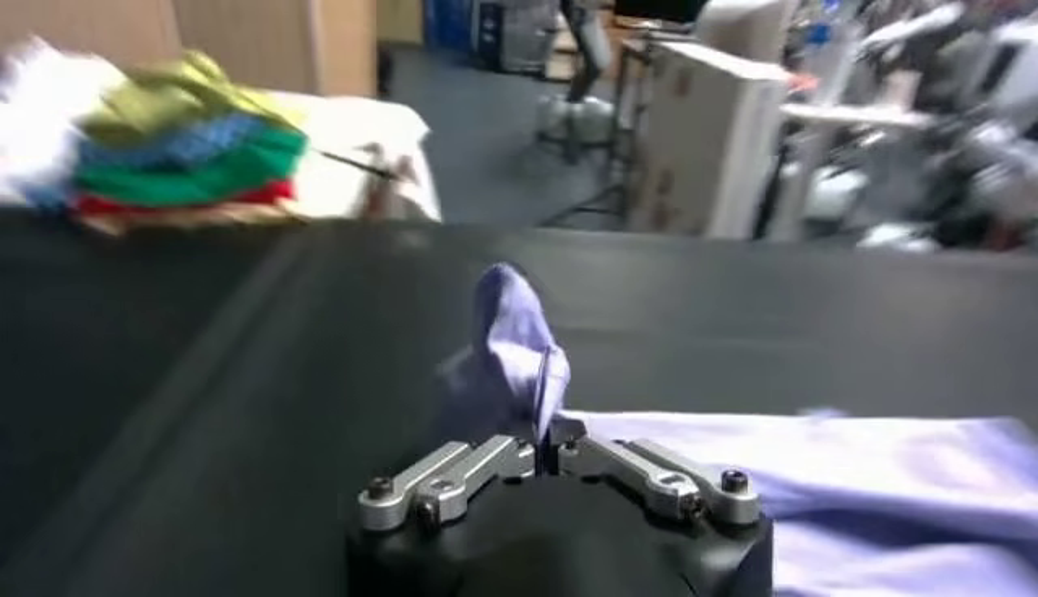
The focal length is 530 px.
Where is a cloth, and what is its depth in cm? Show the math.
Pixel: (253, 164)
Endpoints: (99, 195), (304, 149)
Apparent size = sqrt((304 - 99)^2 + (195 - 149)^2) = 210 px
Physical size ≈ 24.9 cm
Depth = focal length * physical size / apparent size = 530 * 24.9 / 210 = 62.8 cm
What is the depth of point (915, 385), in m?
0.433
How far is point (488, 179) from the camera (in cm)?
304.9
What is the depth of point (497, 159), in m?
3.341
